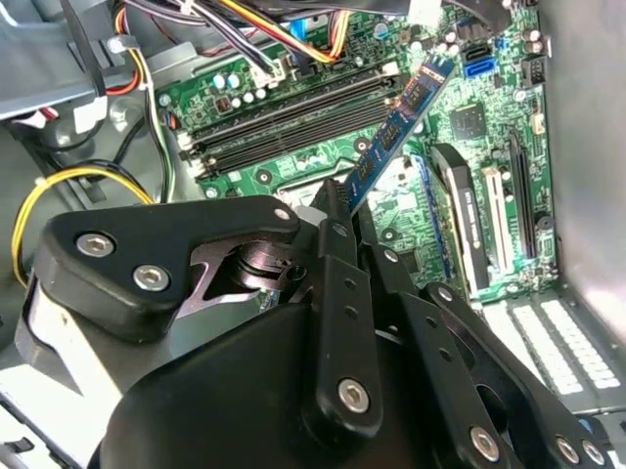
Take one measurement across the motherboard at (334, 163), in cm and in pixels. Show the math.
Real size ≈ 24.6 cm
Edges: (192, 173), (548, 149)
Apparent size = √((548 − 192)² + (173 − 149)²) = 357 px
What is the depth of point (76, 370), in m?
0.073
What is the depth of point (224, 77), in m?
0.248
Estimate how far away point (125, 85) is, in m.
0.237
